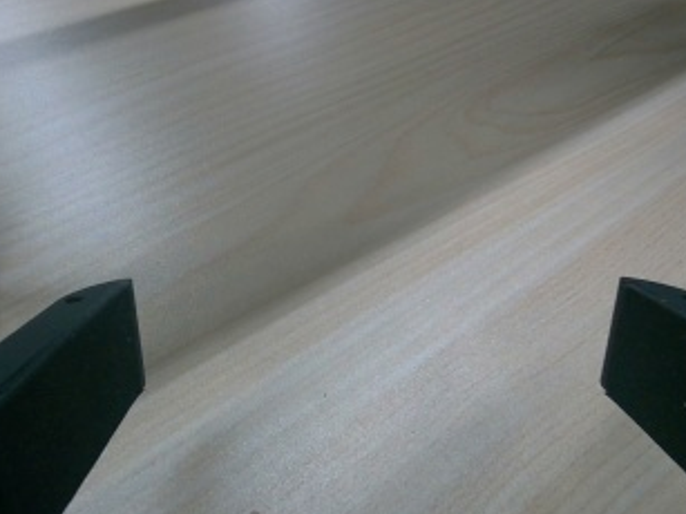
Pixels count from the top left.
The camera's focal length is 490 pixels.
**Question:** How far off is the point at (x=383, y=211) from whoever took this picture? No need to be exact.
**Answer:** I'd estimate 19 cm.

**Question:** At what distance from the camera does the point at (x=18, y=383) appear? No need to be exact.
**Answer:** It's 6 cm away.

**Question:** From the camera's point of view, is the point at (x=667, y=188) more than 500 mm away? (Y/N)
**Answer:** N

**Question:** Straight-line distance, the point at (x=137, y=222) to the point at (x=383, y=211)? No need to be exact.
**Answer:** I'd say 9 cm.

